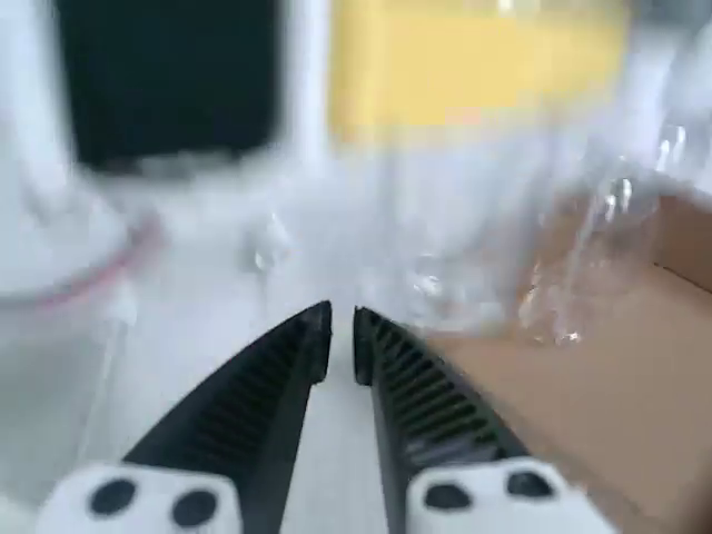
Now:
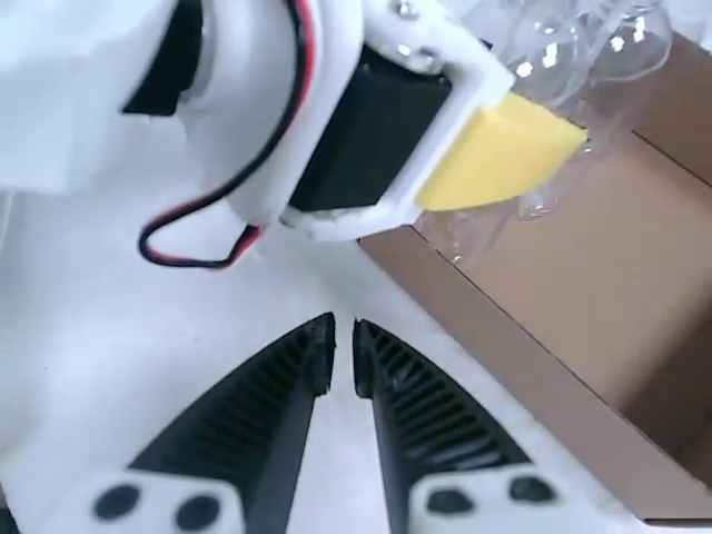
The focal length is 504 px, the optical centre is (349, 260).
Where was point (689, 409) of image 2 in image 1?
out of view
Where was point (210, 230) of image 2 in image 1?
hidden
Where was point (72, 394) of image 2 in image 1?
out of view
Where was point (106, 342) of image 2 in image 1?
hidden
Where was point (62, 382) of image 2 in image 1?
out of view
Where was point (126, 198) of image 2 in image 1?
hidden
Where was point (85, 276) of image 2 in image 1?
hidden
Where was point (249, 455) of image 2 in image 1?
on the gripper
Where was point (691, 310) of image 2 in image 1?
out of view
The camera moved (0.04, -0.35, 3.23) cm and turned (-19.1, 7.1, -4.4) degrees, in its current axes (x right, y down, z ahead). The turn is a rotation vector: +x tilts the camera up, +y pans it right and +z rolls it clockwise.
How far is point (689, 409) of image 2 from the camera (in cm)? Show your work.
Same point in image 1: out of view, so can't triangulate
Estimated depth: about 20.8 cm
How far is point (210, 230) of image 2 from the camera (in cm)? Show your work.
Same point in image 1: hidden, so can't triangulate
Estimated depth: about 24.4 cm
